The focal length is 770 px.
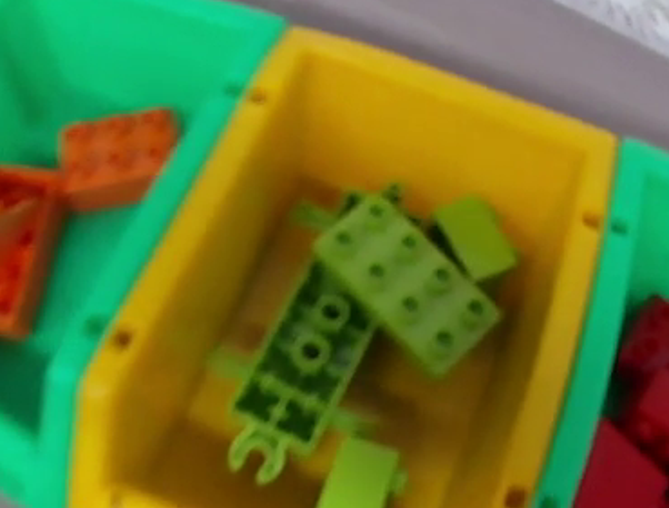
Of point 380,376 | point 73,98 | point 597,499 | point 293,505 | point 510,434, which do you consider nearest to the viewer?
point 510,434

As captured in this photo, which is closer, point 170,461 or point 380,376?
point 170,461

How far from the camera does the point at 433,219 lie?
0.273 meters

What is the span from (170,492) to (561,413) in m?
0.136

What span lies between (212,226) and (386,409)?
100 mm

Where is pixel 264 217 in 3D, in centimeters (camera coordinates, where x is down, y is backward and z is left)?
(-1.3, -27.1, 2.5)

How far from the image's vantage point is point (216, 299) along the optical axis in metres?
0.250

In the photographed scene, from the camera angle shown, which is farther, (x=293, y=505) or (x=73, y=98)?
(x=73, y=98)

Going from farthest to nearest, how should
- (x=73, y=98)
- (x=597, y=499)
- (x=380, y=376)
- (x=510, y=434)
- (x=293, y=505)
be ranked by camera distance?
(x=73, y=98) > (x=380, y=376) > (x=293, y=505) > (x=597, y=499) > (x=510, y=434)

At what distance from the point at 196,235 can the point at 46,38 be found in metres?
0.144

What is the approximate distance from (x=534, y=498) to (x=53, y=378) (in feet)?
0.436

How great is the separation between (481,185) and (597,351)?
88mm

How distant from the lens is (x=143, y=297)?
0.673ft

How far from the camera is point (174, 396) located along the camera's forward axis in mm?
245

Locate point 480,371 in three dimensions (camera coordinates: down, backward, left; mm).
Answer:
(45, -281, -55)

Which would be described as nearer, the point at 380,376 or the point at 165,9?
the point at 165,9

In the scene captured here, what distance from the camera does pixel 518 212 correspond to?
0.906ft

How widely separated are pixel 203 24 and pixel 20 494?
0.569 feet

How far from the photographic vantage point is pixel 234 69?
0.243 m

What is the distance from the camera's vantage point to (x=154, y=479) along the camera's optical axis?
0.251 metres

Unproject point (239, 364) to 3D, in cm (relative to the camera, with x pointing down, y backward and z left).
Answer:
(3.7, -25.2, 3.2)

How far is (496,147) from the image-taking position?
25.3 cm

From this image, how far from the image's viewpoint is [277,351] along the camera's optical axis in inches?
10.35
